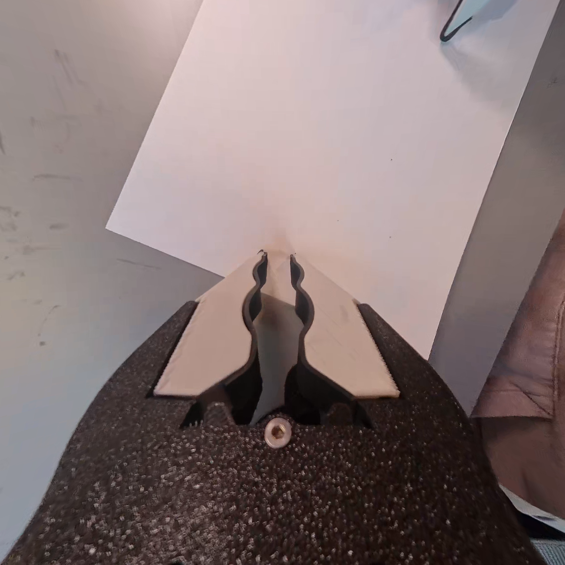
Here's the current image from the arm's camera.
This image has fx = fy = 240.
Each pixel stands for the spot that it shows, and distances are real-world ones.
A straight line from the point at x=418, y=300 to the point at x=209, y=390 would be 15.3 cm long.
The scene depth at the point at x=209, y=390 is 6.4 cm.
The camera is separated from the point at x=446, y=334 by 16.7 cm.
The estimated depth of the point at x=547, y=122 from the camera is 16.9 cm.
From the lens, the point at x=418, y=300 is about 16.5 cm away.
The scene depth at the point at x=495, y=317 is 16.9 cm.
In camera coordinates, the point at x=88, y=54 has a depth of 14.3 cm.
